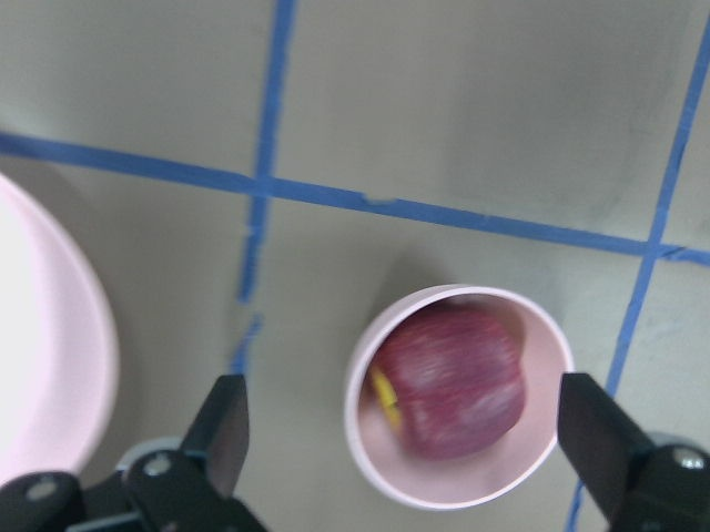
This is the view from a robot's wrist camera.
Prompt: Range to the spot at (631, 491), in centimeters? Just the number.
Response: 10

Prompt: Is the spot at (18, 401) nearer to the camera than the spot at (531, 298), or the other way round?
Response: spot at (18, 401)

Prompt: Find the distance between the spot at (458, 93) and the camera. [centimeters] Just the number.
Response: 27

